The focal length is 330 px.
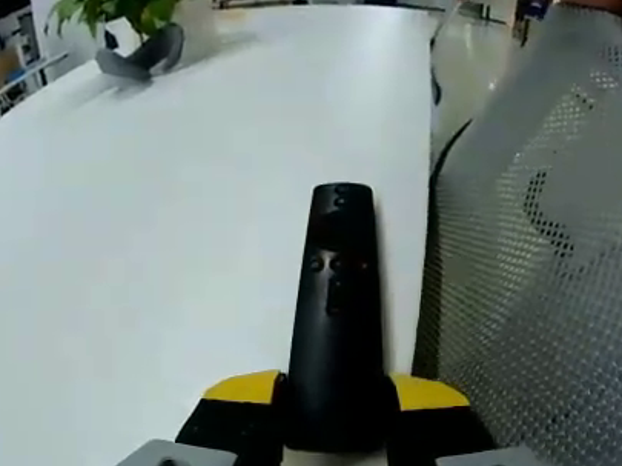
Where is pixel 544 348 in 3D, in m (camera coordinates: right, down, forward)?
(0.095, 0.050, 0.103)

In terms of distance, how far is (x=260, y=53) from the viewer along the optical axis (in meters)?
0.52

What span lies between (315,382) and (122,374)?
0.326 feet

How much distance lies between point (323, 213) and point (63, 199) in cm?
25.2

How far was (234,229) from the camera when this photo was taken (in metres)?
0.20

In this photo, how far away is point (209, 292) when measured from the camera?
0.541ft

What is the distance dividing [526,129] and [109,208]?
293mm

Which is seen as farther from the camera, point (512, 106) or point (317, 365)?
point (512, 106)

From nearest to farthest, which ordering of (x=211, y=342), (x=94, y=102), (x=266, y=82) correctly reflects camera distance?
(x=211, y=342) → (x=266, y=82) → (x=94, y=102)

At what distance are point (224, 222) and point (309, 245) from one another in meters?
0.07

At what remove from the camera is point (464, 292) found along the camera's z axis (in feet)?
0.53

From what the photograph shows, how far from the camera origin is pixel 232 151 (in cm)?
26.5

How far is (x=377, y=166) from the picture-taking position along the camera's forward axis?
23.6cm

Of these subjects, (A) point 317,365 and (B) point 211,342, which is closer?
(A) point 317,365

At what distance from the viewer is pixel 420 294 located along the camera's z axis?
6.09 inches

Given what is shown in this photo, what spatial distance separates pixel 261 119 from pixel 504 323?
0.28 meters

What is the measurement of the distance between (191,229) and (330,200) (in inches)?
3.71

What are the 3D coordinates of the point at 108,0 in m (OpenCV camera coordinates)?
(-0.395, -0.416, 0.400)

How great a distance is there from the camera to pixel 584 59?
0.10 meters

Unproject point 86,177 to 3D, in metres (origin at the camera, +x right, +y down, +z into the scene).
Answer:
(-0.222, -0.049, 0.260)

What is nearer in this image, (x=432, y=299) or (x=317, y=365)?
(x=317, y=365)

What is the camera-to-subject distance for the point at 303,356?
11.6cm

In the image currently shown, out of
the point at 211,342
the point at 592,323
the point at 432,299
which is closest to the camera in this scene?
the point at 592,323
